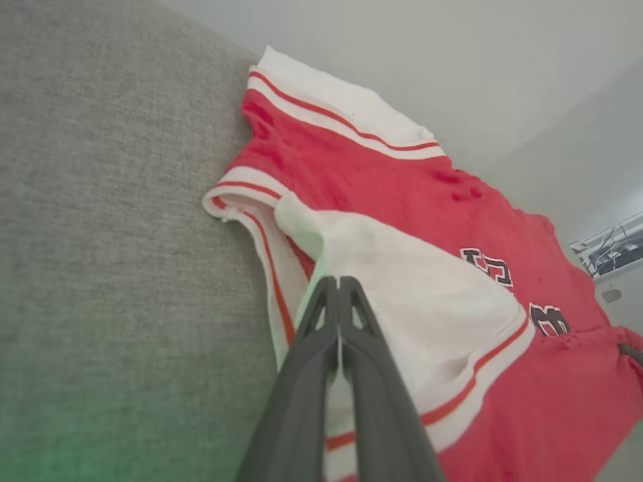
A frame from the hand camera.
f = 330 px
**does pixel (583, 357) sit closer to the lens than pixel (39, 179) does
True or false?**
false

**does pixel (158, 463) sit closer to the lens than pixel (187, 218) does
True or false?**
true

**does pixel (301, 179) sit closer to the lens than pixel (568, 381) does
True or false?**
true

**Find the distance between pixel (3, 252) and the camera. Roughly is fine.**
approximately 9 centimetres

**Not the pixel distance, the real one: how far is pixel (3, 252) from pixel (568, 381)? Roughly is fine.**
approximately 30 centimetres

